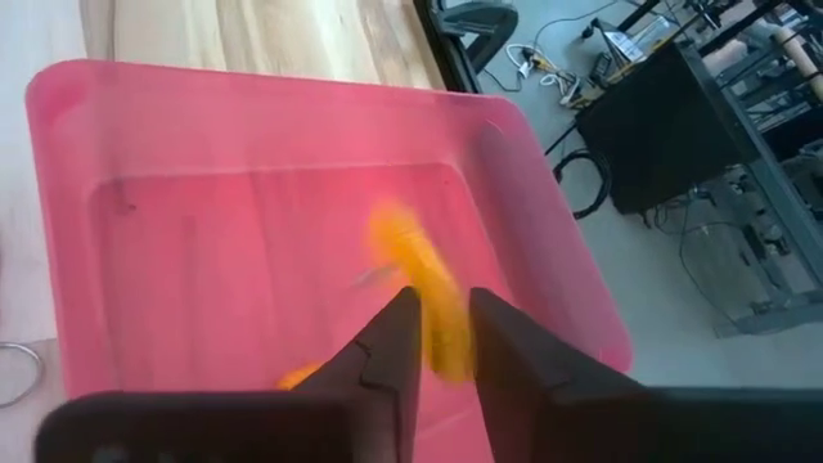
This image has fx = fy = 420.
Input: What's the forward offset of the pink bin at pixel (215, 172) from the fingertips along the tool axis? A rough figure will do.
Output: 13cm
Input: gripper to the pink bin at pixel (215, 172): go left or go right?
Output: Left
